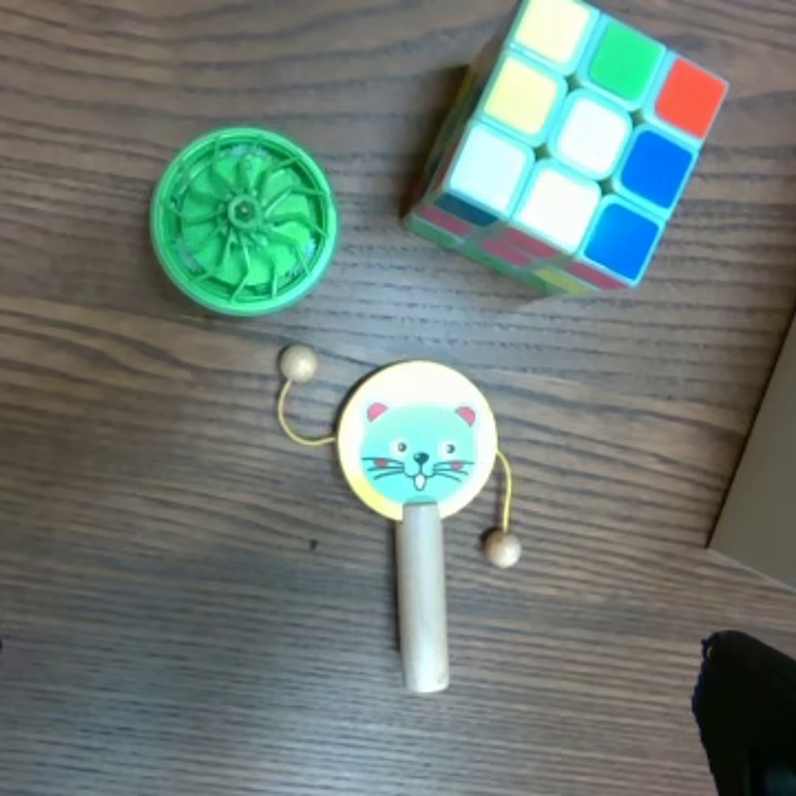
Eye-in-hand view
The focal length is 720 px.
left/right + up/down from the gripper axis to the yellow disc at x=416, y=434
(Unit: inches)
right: 0.8, down: 1.4

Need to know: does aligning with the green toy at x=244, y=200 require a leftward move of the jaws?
Yes.

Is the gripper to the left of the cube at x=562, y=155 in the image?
Yes.

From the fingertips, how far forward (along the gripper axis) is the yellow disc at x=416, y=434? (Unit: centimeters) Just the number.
12.5

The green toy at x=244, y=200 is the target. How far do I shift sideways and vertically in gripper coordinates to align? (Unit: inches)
left: 1.1, up: 1.4

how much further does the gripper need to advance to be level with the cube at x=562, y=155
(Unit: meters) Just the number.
0.111

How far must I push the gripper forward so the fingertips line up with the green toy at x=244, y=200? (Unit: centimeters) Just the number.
12.9

